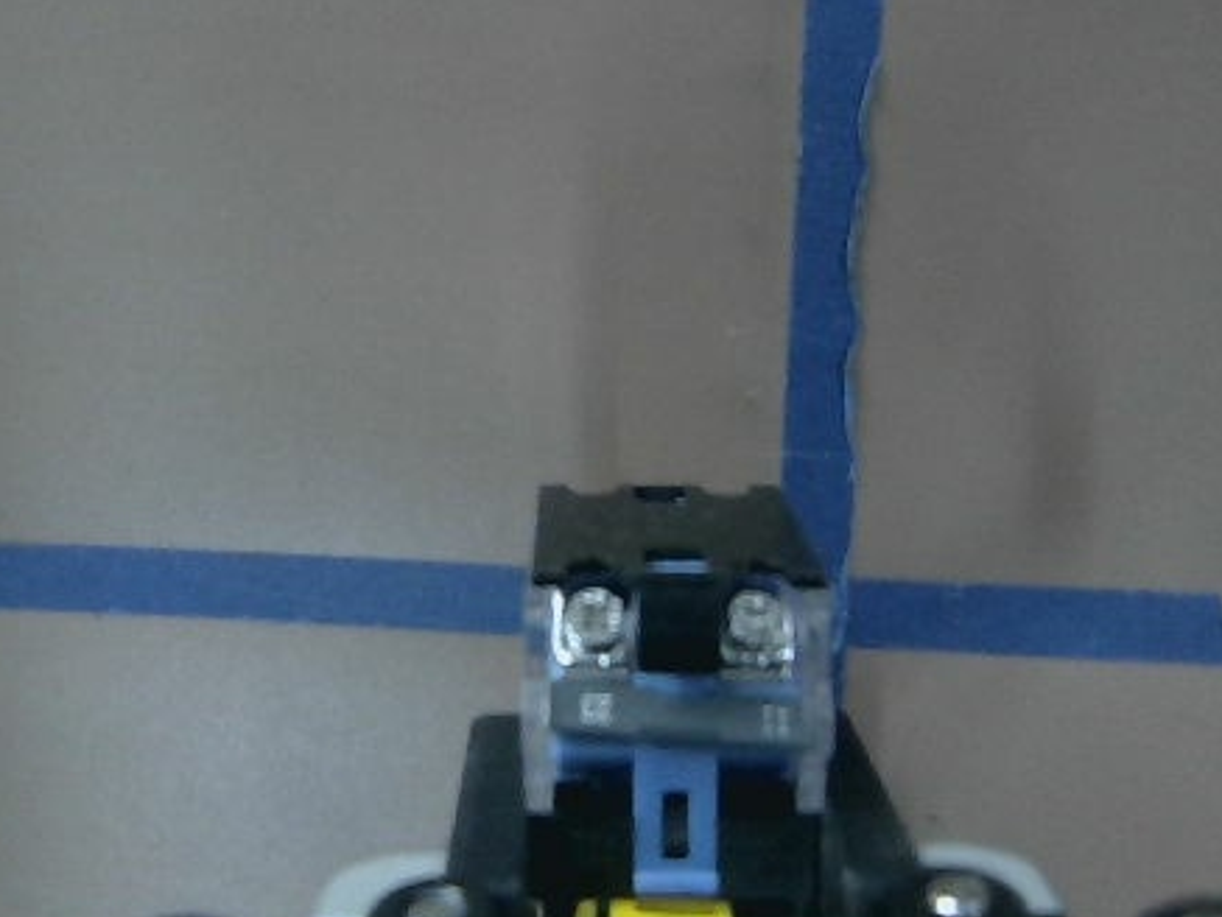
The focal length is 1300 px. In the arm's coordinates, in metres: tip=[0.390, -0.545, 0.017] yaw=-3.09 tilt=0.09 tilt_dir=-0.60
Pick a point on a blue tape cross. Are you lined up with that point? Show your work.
Blue tape cross: pixel (907, 616)
Going straight down, the gripper lands at: (658, 796)
Error right in the image ≈ 0.034 m
Error up in the image ≈ 0.017 m
Image right, in the arm's axes = (cos(yaw), sin(yaw)) = (cos(-3.09), sin(-3.09)) = (-0.999, -0.052)
Image up, in the arm's axes = (-sin(yaw), cos(yaw)) = (0.052, -0.999)
Move = error right × image right + error up × image up = 0.034 × (-0.999, -0.052) + 0.017 × (0.052, -0.999) = (-0.033, -0.019) m
Goal = tip + move = (0.390, -0.545) + (-0.033, -0.019) = (0.357, -0.564) m
Distance to move = √((-0.033)² + (-0.019)²) = 0.038 m
Lined up (within 0.02 m)? 0.038 ≥ 0.02, so no
